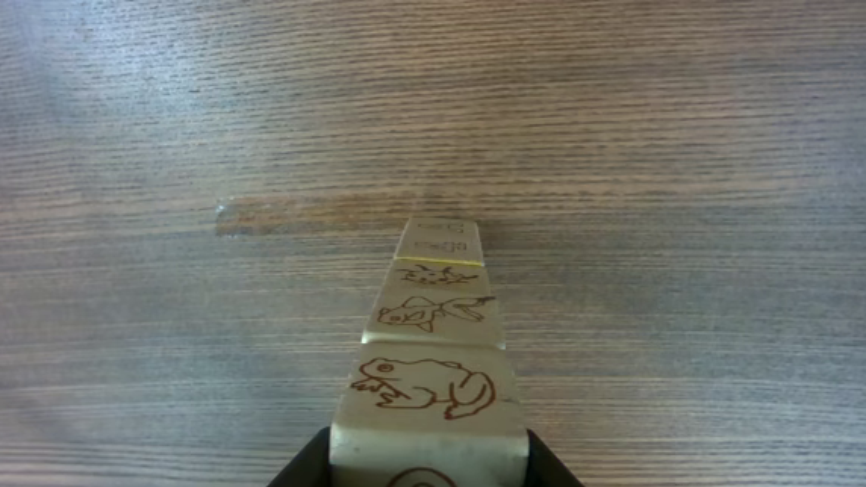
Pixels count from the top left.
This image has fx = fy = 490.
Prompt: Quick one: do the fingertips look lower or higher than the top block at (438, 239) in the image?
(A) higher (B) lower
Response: B

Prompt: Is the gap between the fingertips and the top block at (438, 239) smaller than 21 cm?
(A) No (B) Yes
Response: B

